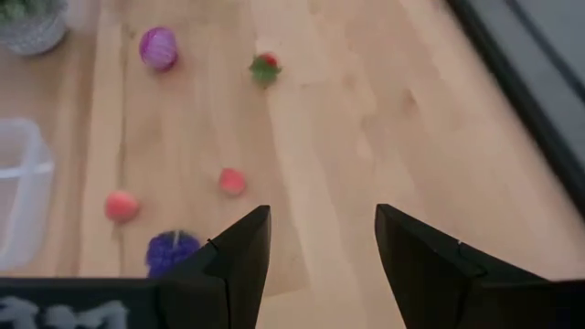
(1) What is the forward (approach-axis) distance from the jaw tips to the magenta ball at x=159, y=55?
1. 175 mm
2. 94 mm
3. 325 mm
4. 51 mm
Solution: 3. 325 mm
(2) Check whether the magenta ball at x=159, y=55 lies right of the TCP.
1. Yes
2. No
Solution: 2. No
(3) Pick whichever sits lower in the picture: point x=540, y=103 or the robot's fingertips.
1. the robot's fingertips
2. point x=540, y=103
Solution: 1. the robot's fingertips
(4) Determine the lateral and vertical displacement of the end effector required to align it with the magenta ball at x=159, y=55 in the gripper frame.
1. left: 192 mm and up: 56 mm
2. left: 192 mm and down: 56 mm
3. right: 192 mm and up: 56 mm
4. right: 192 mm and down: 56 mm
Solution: 1. left: 192 mm and up: 56 mm
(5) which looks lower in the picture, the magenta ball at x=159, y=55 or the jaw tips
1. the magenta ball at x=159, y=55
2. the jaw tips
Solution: 2. the jaw tips
